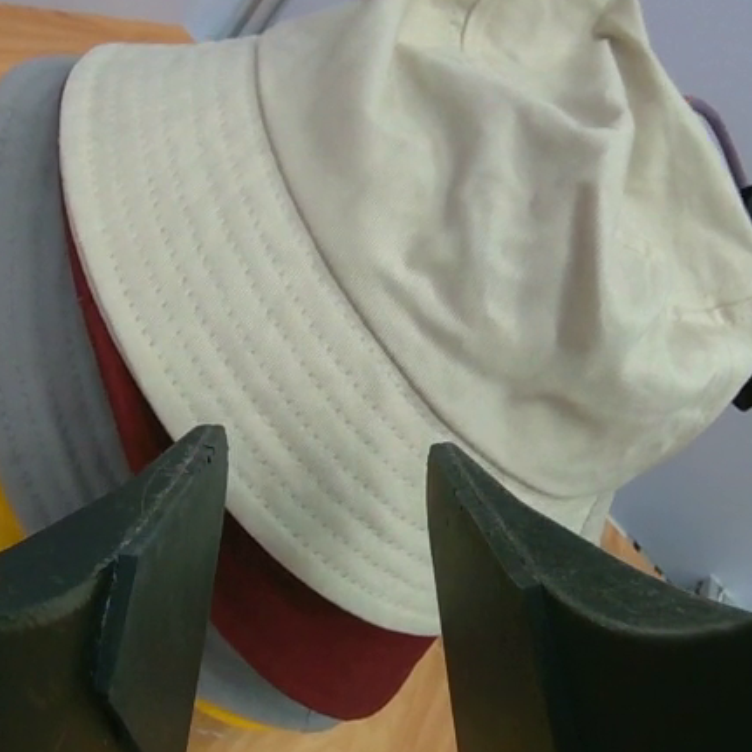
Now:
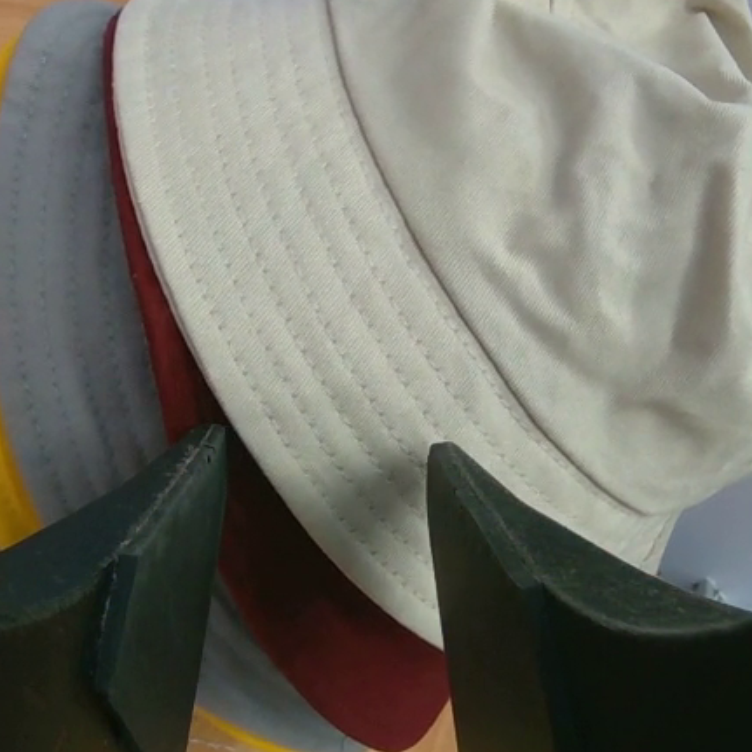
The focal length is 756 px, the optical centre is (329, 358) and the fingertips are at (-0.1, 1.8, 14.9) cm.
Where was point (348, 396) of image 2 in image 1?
[267, 399]
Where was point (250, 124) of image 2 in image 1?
[178, 167]
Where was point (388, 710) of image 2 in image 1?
[342, 684]
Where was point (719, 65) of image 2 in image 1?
[605, 90]
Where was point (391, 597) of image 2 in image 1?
[331, 586]
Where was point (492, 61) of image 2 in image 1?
[392, 99]
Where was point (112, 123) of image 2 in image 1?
[59, 172]
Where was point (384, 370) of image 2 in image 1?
[299, 375]
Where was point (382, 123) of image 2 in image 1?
[297, 158]
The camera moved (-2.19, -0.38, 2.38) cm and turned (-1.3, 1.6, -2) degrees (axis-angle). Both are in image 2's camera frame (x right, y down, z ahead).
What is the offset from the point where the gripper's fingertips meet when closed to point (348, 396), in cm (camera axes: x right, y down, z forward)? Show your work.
In image 1: (267, 399)
Lens distortion: small
With the camera's turn undone = (267, 399) rotated by (1.3, -1.6, 2) degrees = (245, 379)
Shift in x = 245 - 348 = -103 px
Pixels from centre = 245 - 329 = -84 px
Depth = (focal length * move right - pixels from centre * move ahead) / shift = (756 * (-2.19) - (-84) * 2.38) / (-103) = (-1655.64 - (-199.92)) / (-103) = -1455.72 / (-103) = 14.1 cm
Right of the camera = (x - centre x) * depth / focal length = (348 - 329) * 14.1 / 756 = 0.4 cm
Down from the camera = (y - centre y) * depth / focal length = (396 - 358) * 14.1 / 756 = 0.7 cm
Offset = (right, down, depth) - fingertips = (0.4, 0.7, 14.1) - (-0.1, 1.8, 14.9) = (0.5, -1.1, -0.8) cm
If I closed now, would that point be between the fingertips? maybe
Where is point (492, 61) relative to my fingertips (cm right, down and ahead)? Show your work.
In image 1: (392, 99)
Lens distortion: small
With the camera's turn undone = (392, 99) rotated by (1.3, -1.6, 2) degrees = (381, 82)
Shift in x = 381 - 492 = -111 px
Pixels from centre = 381 - 329 = 52 px
Depth = (focal length * move right - pixels from centre * move ahead) / shift = (756 * (-2.19) - 52 * 2.38) / (-111) = (-1655.64 - 123.76) / (-111) = -1779.4 / (-111) = 16.0 cm
Right of the camera = (x - centre x) * depth / focal length = (492 - 329) * 16.0 / 756 = 3.4 cm
Down from the camera = (y - centre y) * depth / focal length = (61 - 358) * 16.0 / 756 = -6.3 cm
Offset = (right, down, depth) - fingertips = (3.4, -6.3, 16.0) - (-0.1, 1.8, 14.9) = (3.5, -8.1, 1.1) cm
If I closed now, would that point be between the fingertips? no
